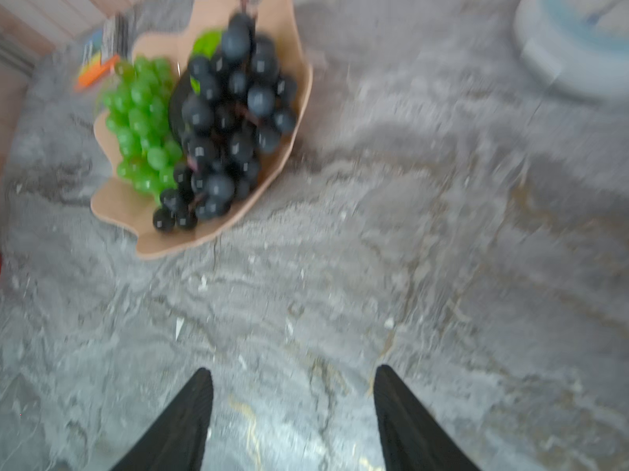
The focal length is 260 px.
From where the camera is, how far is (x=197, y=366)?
0.831ft

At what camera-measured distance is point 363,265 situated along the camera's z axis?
22.1 cm

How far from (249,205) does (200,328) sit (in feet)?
0.468

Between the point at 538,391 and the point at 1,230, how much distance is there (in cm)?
79.2

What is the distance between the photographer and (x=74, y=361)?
0.314 meters

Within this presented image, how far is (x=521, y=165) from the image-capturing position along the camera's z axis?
0.199 m

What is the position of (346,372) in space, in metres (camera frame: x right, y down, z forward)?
(0.024, 0.099, 0.208)

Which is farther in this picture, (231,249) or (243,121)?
(231,249)

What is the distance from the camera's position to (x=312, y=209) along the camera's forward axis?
9.71 inches

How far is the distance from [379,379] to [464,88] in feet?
0.740

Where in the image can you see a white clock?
(601,49)

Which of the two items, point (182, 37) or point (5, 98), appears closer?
point (182, 37)

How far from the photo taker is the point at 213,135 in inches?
8.13

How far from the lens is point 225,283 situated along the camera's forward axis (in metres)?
0.263

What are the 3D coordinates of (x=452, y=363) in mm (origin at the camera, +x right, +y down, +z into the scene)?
(92, 81, 188)

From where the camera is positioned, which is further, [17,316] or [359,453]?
[17,316]

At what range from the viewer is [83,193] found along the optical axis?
1.269 feet

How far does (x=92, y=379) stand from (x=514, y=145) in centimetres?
47.6
